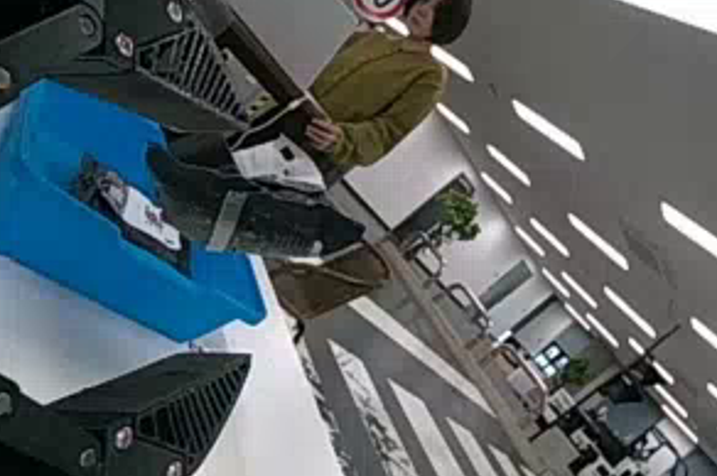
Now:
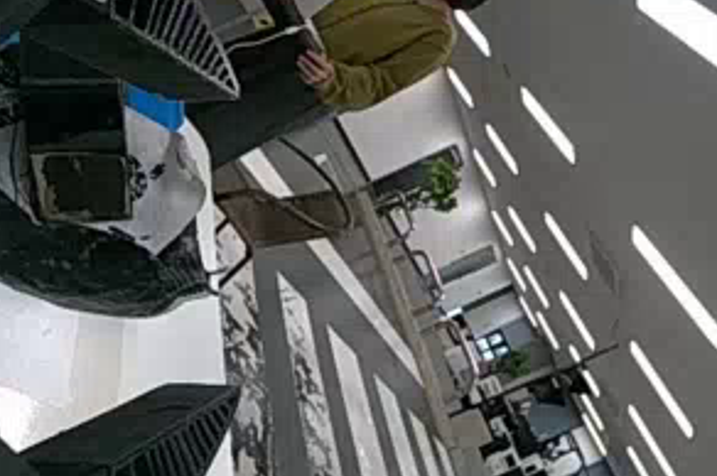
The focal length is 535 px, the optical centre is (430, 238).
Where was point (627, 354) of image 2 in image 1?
[691, 333]
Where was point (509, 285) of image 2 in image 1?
[551, 295]
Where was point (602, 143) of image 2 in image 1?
[605, 133]
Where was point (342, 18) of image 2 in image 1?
[336, 82]
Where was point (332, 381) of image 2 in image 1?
[408, 433]
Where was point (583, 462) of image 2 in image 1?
[677, 455]
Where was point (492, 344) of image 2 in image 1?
[550, 358]
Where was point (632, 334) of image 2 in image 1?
[690, 311]
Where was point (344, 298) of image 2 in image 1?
[397, 348]
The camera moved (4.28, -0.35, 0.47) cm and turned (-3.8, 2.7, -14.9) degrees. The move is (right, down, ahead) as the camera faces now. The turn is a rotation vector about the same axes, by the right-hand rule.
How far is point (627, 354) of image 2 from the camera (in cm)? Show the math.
In image 1: (691, 333)
Lens distortion: small
With the camera's turn undone = (691, 333) rotated by (3.8, -2.7, 14.9) degrees = (630, 354)
Shift in x = 630 - 627 = 3 px, too small to triangulate
Depth ≈ 659.2 cm
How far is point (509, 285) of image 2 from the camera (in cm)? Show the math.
In image 1: (551, 295)
Lens distortion: small
With the camera's turn undone = (551, 295) rotated by (3.8, -2.7, 14.9) degrees = (511, 285)
Shift in x = 511 - 509 = 2 px, too small to triangulate
Depth ≈ 797.2 cm
